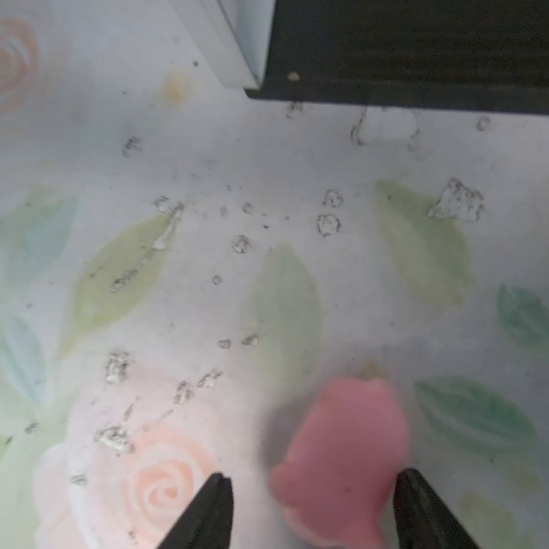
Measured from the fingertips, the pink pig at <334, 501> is 1.1 centimeters away.
